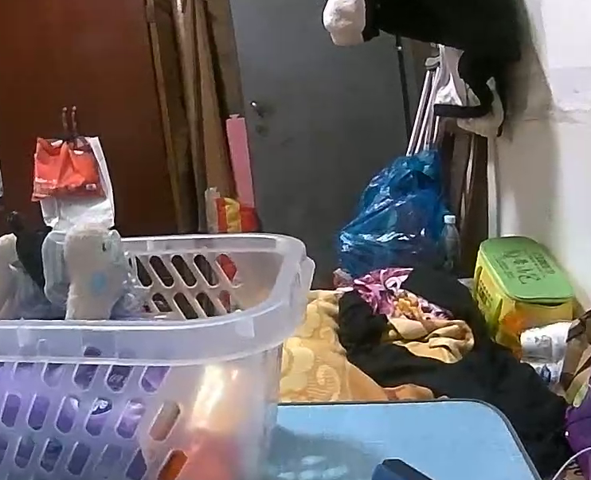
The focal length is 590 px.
Depth estimate for point 369,228, please. Use meters. Leave out the unit.
1.64
Tell me which of point 463,353 and point 200,386 is more distant from the lens.
point 463,353
Farther one, point 513,307 or point 326,113?
point 326,113
I want to know how far point 463,353 is from point 200,386. Use meters. Leave out the unit.
0.92
Find the depth of point 239,156. Use meters. Leave out the unit.
2.78
How far does the camera sit from point 316,116? Use meters. Leave out the unit.
2.72
How far is point 513,307 from point 239,156? Use meters. Leave out the unit.
1.87
